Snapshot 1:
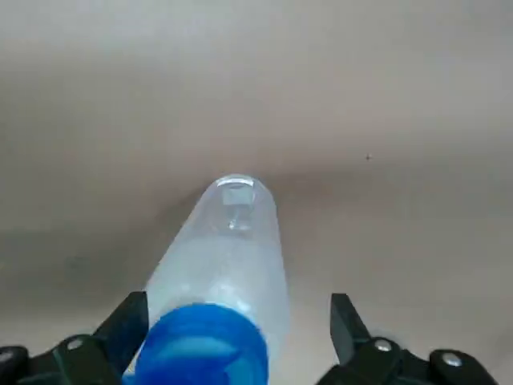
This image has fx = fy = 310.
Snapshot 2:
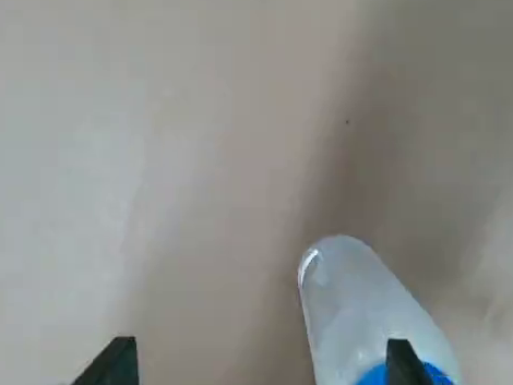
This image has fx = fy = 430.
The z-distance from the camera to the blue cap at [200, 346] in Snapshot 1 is 13.0 centimeters.
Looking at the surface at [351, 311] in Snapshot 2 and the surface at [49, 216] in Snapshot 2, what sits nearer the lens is the surface at [351, 311] in Snapshot 2.
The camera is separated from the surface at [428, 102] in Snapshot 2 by 42.8 centimeters.
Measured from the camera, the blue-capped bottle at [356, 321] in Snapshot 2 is 23.2 centimeters away.
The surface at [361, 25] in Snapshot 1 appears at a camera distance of 31.1 centimeters.
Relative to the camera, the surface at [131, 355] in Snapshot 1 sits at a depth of 12.2 centimeters.
